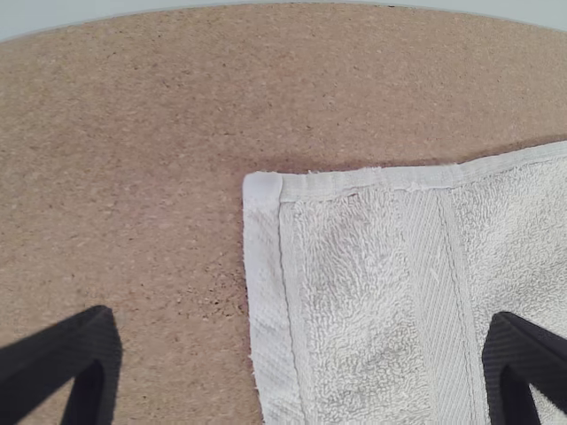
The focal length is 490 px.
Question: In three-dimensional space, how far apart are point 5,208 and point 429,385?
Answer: ~17.2 centimeters

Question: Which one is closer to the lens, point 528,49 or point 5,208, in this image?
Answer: Point 5,208

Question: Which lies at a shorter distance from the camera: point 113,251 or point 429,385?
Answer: Point 113,251

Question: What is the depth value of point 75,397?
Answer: ~8.1 centimeters

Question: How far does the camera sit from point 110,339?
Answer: ~9.1 centimeters

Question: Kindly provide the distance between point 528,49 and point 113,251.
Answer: ~24.0 centimeters

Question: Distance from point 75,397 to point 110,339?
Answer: ~1.5 centimeters

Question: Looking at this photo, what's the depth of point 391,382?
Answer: ~17.1 centimeters

